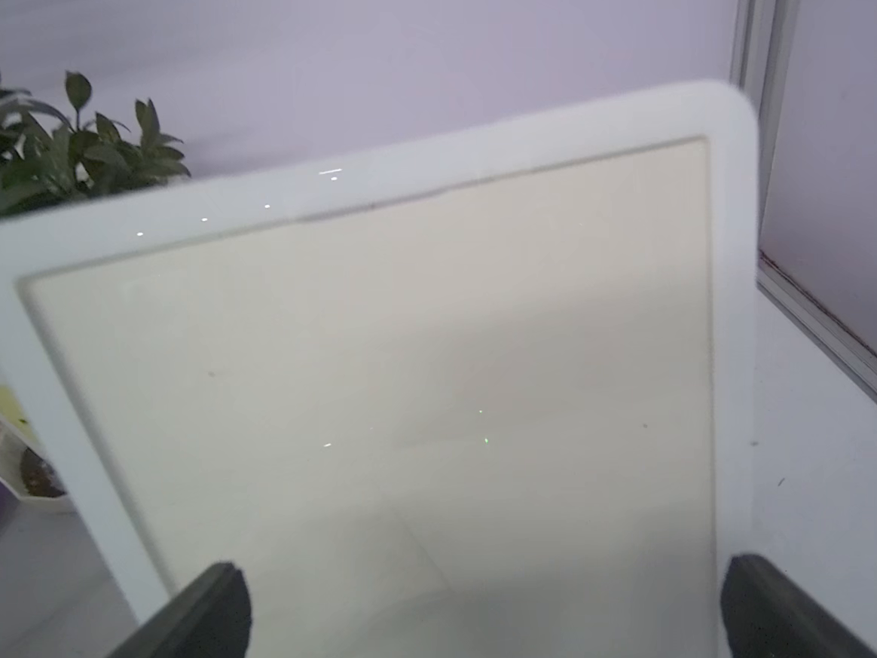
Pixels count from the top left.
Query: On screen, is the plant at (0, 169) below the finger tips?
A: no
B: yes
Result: A
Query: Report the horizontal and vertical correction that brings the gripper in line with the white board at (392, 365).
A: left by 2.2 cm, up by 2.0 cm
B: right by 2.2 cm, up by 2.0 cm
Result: A
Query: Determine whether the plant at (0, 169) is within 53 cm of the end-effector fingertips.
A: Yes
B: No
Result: A
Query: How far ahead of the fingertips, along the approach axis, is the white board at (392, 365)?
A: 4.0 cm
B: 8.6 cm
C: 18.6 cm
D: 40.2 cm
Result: A
